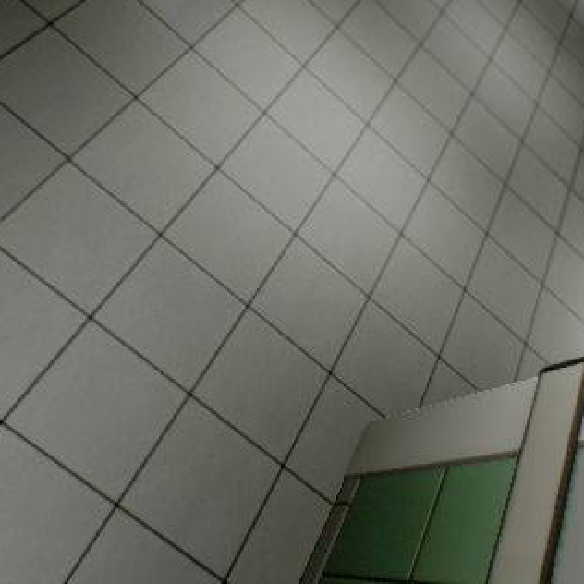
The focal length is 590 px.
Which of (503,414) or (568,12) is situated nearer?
(503,414)

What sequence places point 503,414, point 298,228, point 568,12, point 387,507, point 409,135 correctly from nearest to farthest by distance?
1. point 503,414
2. point 387,507
3. point 298,228
4. point 409,135
5. point 568,12

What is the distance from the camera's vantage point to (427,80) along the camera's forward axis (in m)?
4.00

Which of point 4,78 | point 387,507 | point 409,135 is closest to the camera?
point 387,507

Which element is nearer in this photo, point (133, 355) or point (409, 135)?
point (133, 355)

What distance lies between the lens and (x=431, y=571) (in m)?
1.85

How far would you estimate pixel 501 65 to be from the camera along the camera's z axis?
4547 mm

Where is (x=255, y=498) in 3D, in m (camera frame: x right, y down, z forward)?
(-0.15, 0.83, 2.38)

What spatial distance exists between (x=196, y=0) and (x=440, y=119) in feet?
5.64

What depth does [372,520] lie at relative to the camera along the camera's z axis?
2.28 m

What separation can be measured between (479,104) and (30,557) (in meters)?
3.84

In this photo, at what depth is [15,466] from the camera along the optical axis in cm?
197

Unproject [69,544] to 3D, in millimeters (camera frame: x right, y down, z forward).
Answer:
(-763, 859, 1973)

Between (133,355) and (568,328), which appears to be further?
(568,328)

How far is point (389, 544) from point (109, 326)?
1313 mm

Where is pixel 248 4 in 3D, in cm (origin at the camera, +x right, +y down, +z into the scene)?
(-26, -165, 337)

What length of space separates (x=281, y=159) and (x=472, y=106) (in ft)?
5.82

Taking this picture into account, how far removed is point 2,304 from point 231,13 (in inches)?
82.6

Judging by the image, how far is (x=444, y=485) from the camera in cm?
208

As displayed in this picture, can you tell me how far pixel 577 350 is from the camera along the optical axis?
3783 millimetres

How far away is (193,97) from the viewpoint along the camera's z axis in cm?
293

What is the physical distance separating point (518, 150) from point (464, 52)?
0.82 m

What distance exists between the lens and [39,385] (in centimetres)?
209
